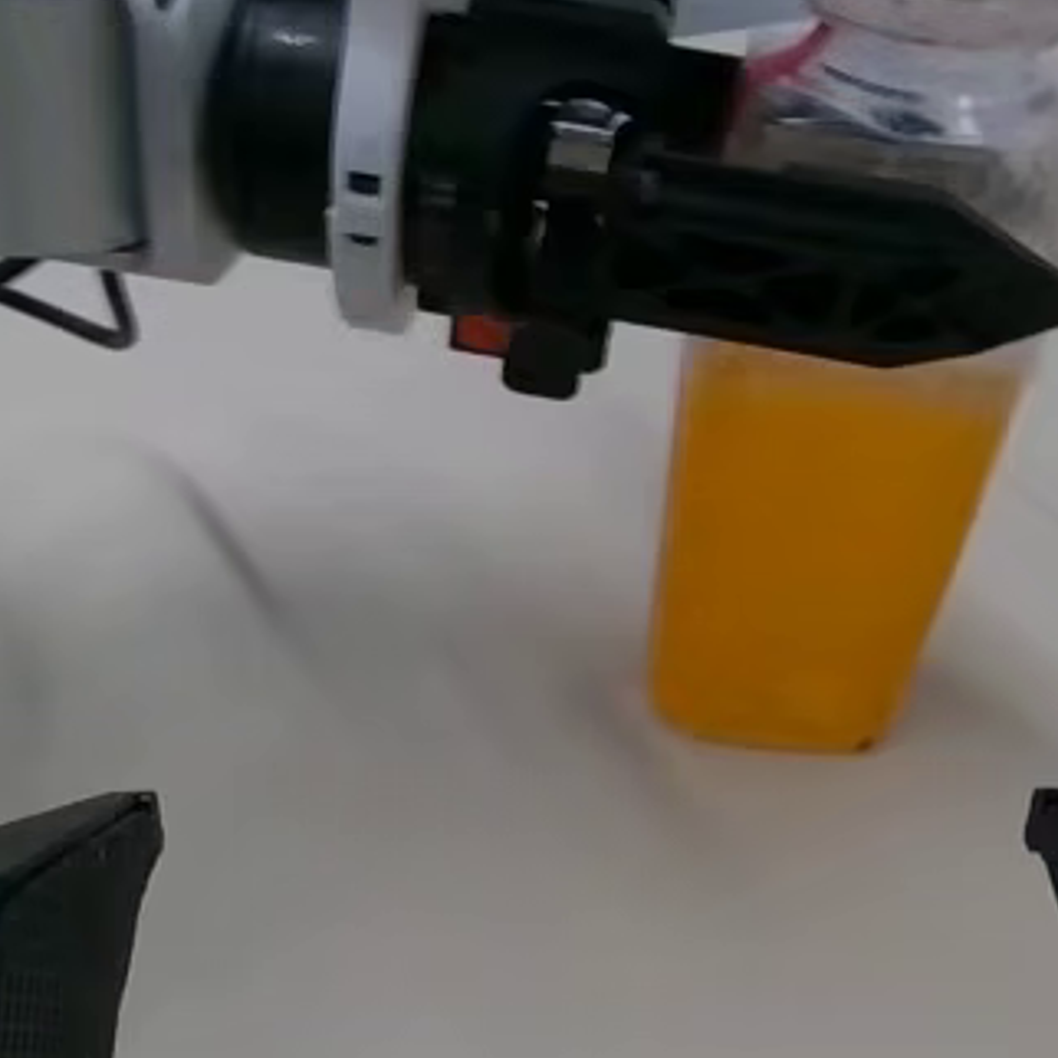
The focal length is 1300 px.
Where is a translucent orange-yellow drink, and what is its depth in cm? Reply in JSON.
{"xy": [829, 481], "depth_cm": 23.6}
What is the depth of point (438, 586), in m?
0.334
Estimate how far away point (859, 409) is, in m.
0.224
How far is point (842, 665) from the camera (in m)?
0.270
